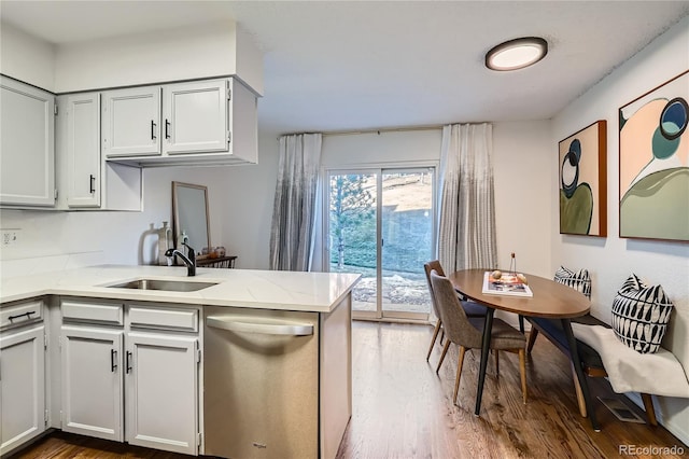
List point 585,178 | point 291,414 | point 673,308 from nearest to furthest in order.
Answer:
1. point 291,414
2. point 673,308
3. point 585,178

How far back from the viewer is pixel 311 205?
13.6 feet

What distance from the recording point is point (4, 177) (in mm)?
1923

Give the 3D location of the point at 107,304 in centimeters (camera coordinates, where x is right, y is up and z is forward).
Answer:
(-129, -41, 174)

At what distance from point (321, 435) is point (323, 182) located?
10.4 ft

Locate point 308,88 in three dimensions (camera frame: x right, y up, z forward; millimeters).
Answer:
(-320, 1248, 2838)

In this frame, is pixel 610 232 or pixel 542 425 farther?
pixel 610 232

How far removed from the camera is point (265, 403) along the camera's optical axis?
1.57m

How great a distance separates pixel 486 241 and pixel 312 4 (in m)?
3.00

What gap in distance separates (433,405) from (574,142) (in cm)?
268

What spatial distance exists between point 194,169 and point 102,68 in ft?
6.02

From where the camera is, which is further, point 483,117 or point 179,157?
point 483,117

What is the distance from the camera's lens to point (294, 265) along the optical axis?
13.6ft

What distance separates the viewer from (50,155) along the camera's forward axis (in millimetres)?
2186

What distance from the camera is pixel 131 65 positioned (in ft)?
6.82

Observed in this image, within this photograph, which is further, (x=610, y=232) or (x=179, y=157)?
(x=610, y=232)

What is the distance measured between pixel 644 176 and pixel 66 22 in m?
3.77

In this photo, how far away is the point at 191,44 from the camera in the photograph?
198 centimetres

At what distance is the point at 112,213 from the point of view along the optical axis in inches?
110

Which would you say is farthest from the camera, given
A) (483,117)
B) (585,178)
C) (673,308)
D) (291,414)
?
(483,117)

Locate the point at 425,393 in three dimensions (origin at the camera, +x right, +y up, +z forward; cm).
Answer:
(61, -122, 238)

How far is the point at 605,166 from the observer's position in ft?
8.41

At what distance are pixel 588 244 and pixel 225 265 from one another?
13.0 feet
